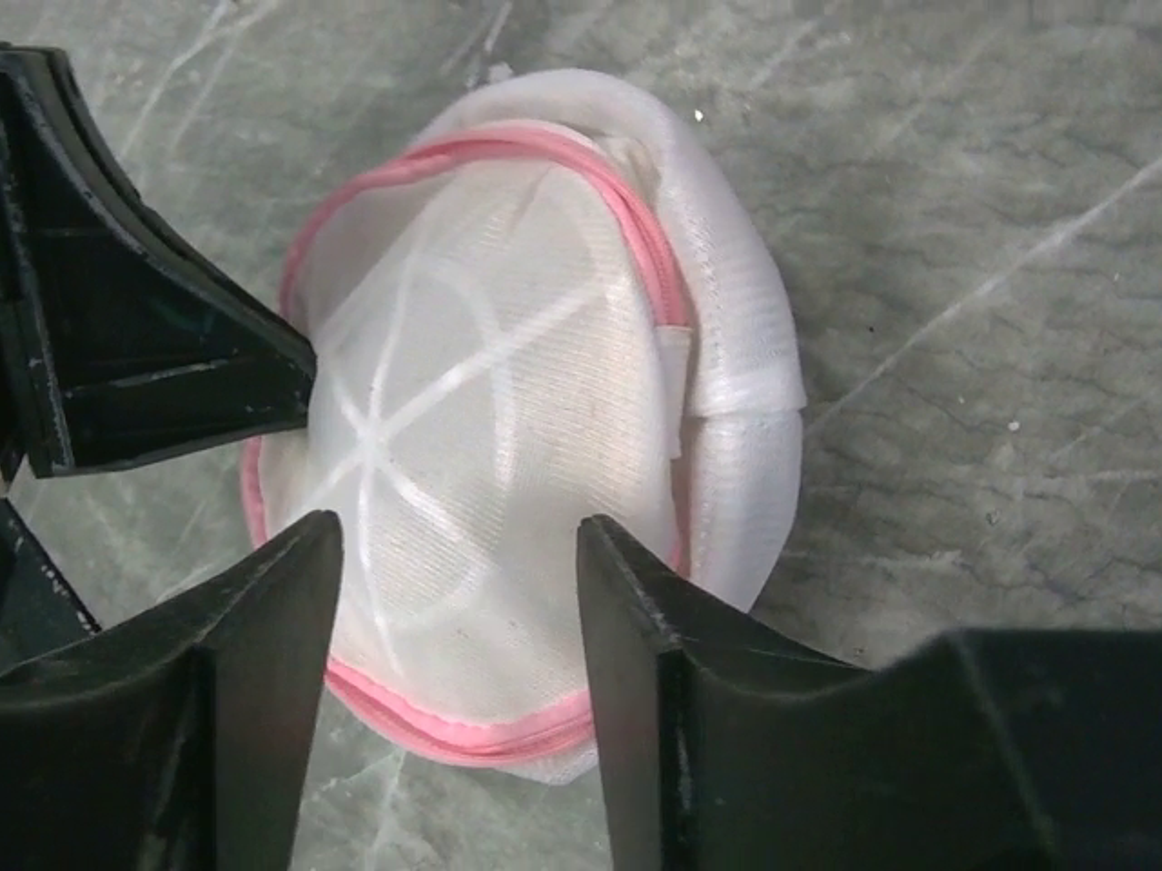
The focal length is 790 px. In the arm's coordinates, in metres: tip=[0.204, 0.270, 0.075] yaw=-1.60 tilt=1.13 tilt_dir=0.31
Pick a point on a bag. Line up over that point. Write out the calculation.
Bag: at (531, 298)
Spot straight below the gripper: (506, 532)
Error right in the picture ≈ 0.008 m
Error up in the picture ≈ 0.048 m
Picture right, in the arm's axes = (cos(yaw), sin(yaw)) = (cos(-1.60), sin(-1.60)) = (-0.029, -1.000)
Picture up, in the arm's axes = (-sin(yaw), cos(yaw)) = (1.000, -0.029)
Move = error right × picture right + error up × picture up = 0.008 × (-0.029, -1.000) + 0.048 × (1.000, -0.029) = (0.048, -0.009) m
Target = tip + move = (0.204, 0.270) + (0.048, -0.009) = (0.252, 0.261) m
Length of the move = √(0.048² + (-0.009)²) = 0.049 m
Already lined up (within 0.02 m)? 0.049 ≥ 0.02, so no
